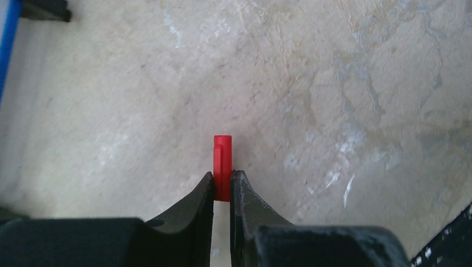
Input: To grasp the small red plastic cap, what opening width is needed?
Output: 1.1 centimeters
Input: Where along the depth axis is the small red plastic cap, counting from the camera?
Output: 13.8 centimeters
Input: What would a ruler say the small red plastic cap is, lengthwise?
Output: 3.8 centimeters
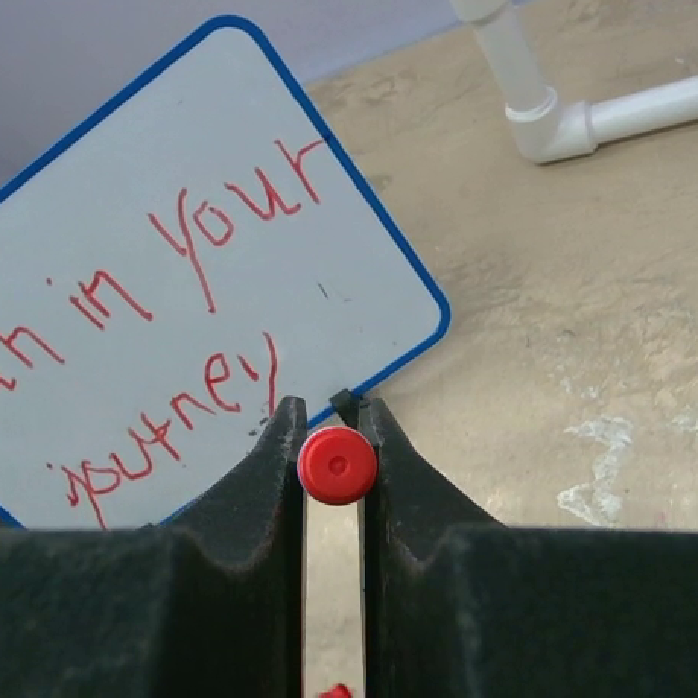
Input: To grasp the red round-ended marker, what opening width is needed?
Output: 1.1 centimeters
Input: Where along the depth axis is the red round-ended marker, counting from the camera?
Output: 8.7 centimeters
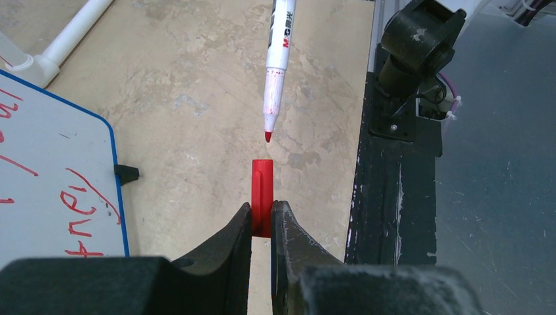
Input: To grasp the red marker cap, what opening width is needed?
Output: 1.0 centimeters
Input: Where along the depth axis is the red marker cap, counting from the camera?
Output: 13.7 centimeters
